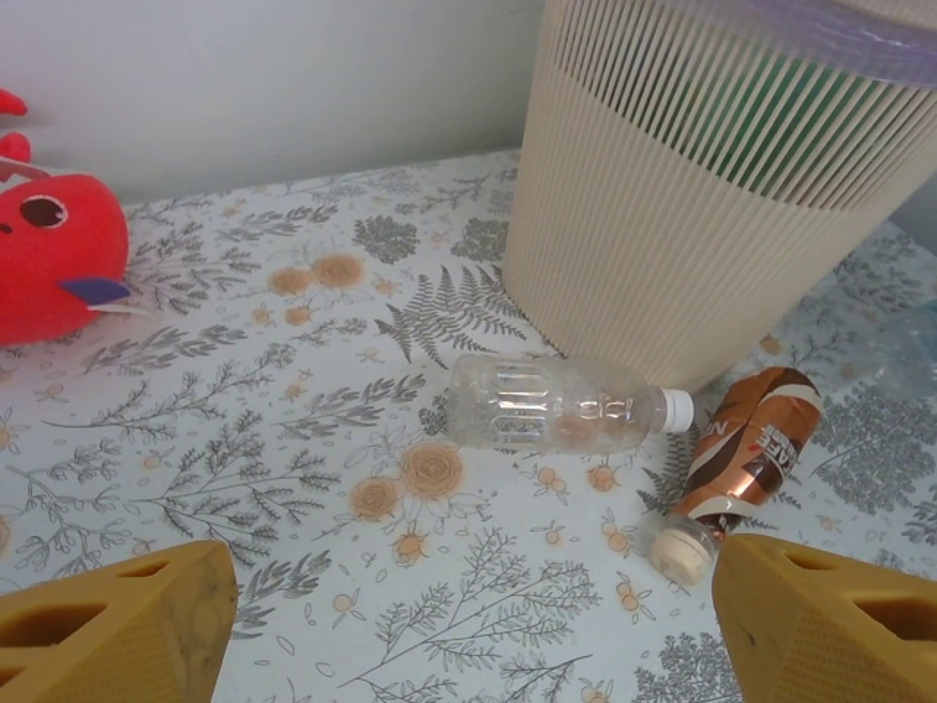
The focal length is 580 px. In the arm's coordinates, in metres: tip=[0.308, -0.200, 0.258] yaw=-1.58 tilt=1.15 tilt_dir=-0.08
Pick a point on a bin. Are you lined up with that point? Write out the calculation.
Bin: at (703, 220)
Where the gripper would land if it went straight down: below the picture
Offset right in the picture: about 0.137 m
Offset up in the picture: about 0.214 m
Picture right, in the arm's axes = (cos(yaw), sin(yaw)) = (cos(-1.58), sin(-1.58)) = (-0.009, -1.000)
Picture up, in the arm's axes = (-sin(yaw), cos(yaw)) = (1.000, -0.009)
Move = offset right * picture right + offset up * picture up = 0.137 * (-0.009, -1.000) + 0.214 * (1.000, -0.009) = (0.213, -0.139) m
Target = tip + move = (0.308, -0.200) + (0.213, -0.139) = (0.521, -0.339) m
Length of the move = sqrt(0.213^2 + (-0.139)^2) = 0.254 m
Lined up (within 0.02 m)? 0.254 >= 0.02, so no
